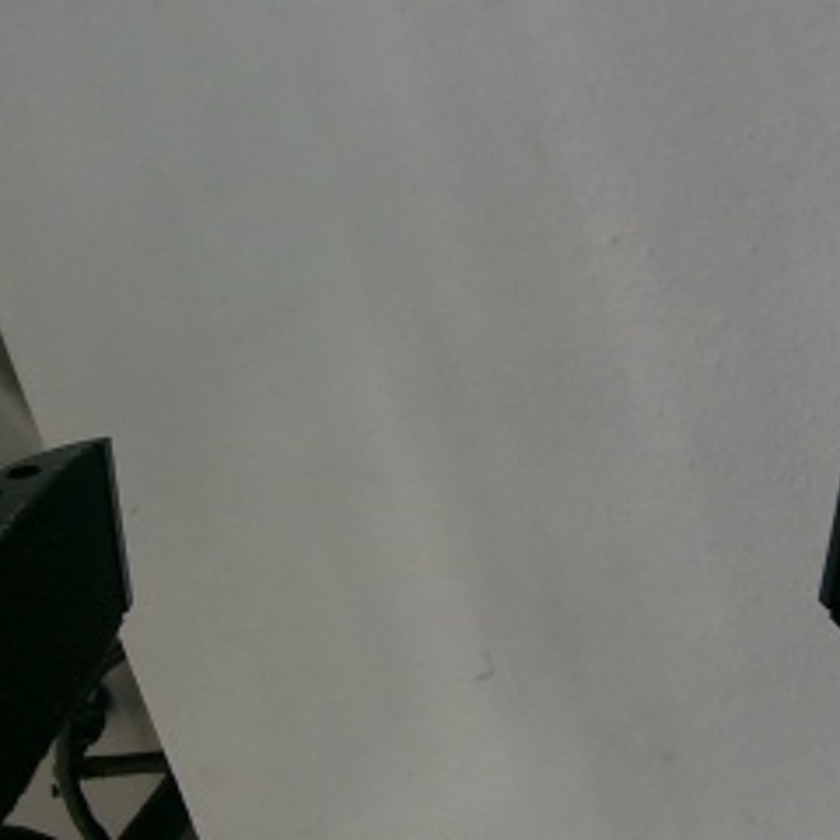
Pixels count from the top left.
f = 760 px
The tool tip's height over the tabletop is 3.4 inches.
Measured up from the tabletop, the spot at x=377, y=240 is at 0.0 inches.
